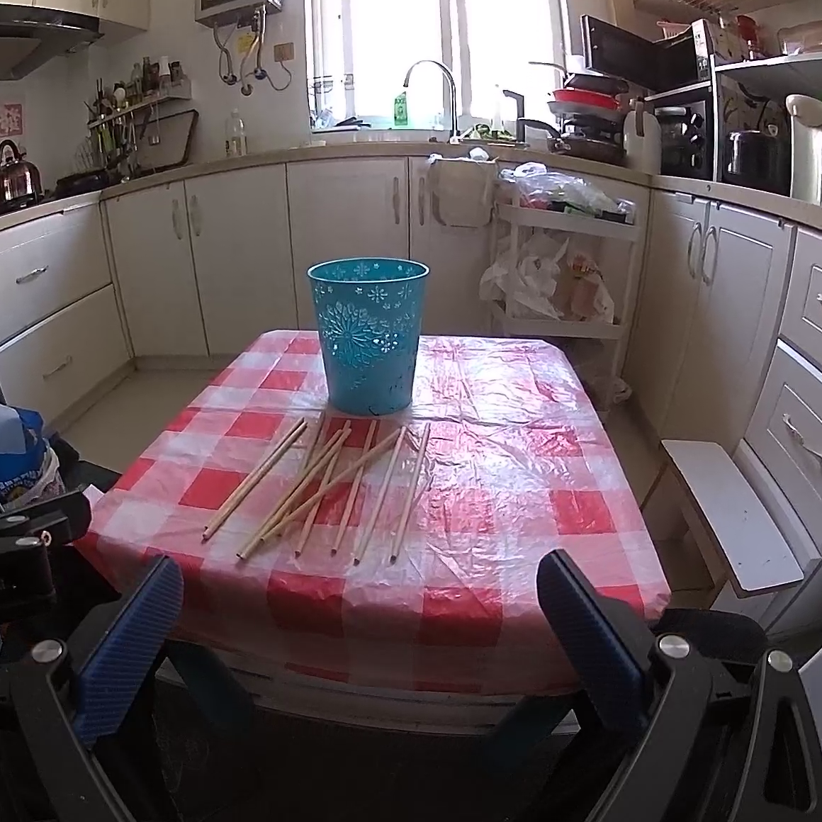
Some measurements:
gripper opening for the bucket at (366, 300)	107 mm
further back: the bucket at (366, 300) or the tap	the tap
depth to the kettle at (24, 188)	1048 mm
